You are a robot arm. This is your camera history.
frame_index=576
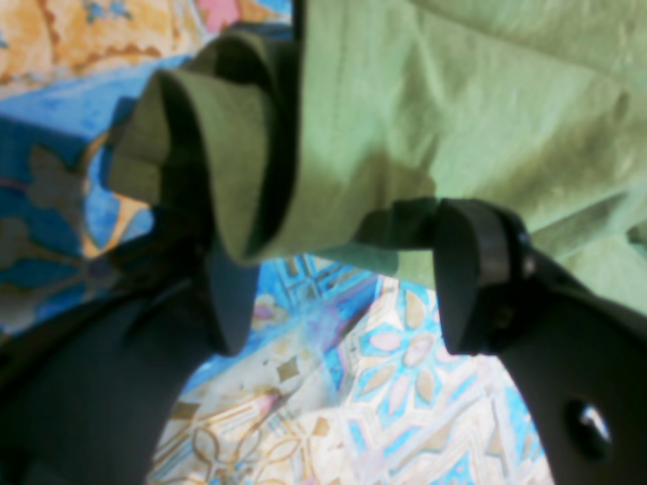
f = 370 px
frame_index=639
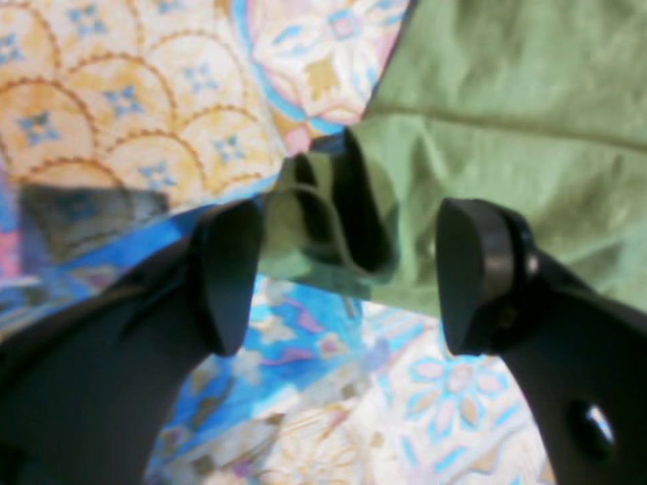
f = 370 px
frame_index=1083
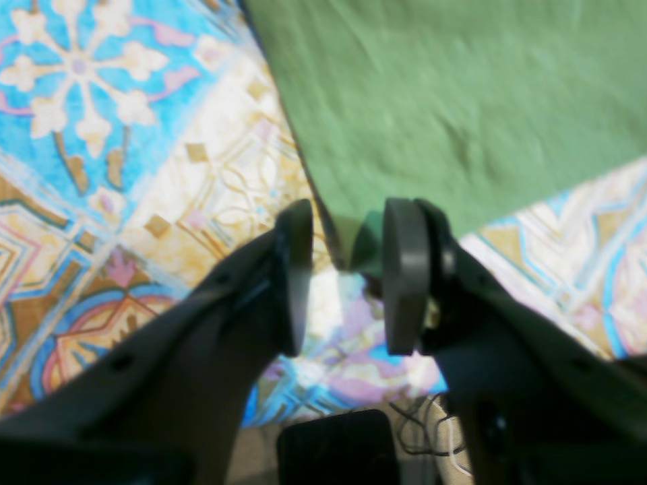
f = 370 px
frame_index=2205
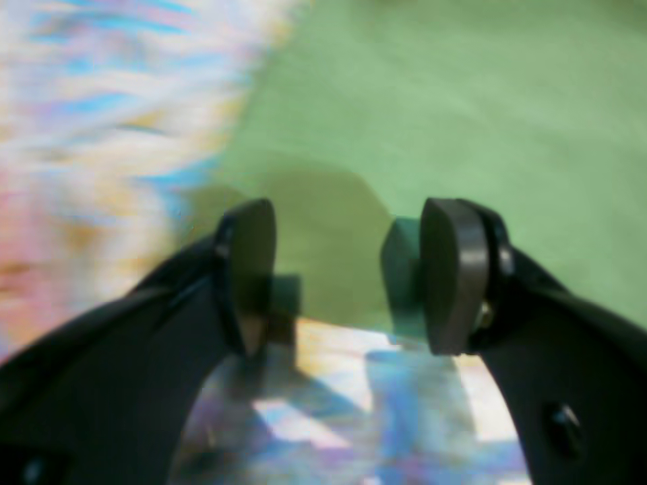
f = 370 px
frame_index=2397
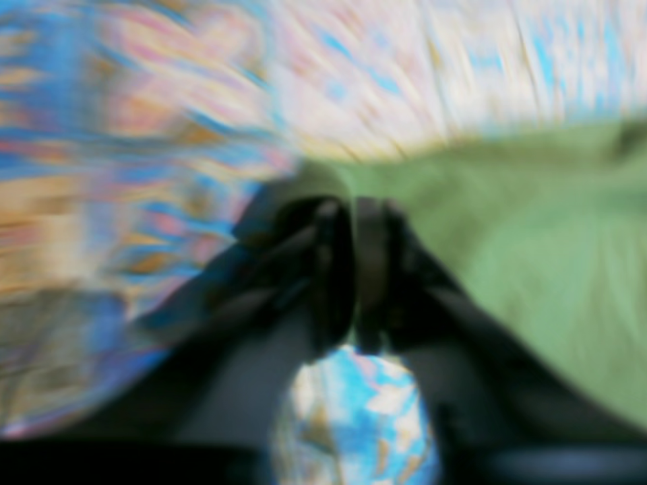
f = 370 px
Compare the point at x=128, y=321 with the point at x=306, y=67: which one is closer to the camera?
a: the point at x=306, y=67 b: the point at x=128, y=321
b
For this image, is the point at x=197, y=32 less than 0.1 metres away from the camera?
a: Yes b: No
b
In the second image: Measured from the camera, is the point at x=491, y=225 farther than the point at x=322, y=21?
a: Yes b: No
b
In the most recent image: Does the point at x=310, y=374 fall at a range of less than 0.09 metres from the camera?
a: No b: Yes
a
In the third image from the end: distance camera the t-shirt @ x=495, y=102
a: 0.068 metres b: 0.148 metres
b
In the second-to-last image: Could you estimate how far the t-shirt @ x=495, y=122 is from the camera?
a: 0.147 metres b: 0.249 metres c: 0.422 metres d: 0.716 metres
a
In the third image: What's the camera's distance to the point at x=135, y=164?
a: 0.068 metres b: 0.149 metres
b
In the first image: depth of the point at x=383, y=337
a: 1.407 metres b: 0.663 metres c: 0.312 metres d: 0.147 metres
d
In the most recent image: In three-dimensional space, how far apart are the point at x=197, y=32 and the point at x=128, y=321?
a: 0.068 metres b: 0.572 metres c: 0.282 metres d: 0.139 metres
d
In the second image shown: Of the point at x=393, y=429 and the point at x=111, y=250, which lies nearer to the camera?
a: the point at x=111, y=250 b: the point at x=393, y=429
a
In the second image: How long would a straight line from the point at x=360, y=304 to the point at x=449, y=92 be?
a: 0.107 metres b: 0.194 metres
a
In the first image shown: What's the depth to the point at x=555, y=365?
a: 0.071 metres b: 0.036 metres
a
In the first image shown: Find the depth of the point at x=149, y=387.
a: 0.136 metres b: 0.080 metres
b
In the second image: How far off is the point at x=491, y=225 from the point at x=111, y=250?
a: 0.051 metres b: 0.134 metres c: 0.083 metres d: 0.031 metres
b
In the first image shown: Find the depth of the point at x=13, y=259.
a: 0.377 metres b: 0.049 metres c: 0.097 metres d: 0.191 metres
c
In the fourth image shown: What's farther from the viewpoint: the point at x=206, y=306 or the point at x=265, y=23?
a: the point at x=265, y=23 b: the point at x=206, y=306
a
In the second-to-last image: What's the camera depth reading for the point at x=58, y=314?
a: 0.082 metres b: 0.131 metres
b
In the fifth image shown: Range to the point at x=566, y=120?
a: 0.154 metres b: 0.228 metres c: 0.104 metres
b
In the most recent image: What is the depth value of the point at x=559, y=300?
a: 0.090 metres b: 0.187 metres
b
